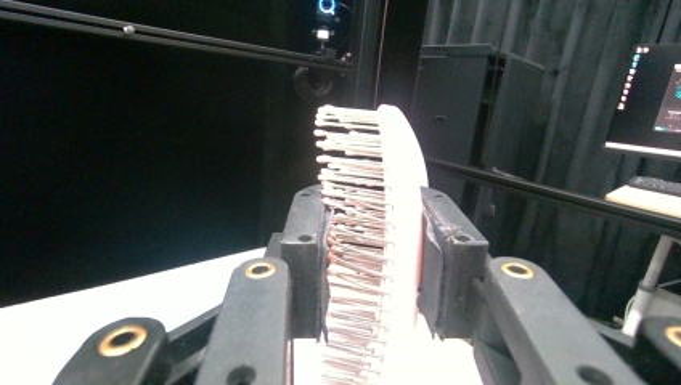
depth offset the spot at (593,254) relative to the lit monitor at (654,97) = 471 mm
the spot at (206,254) z distance from camera = 1213 mm
range to the spot at (580,93) = 1632 mm
the spot at (164,105) z-depth = 997 mm
the spot at (222,268)/the spot at (227,95) closer to camera = the spot at (222,268)
the spot at (77,225) distance to camera = 938 mm
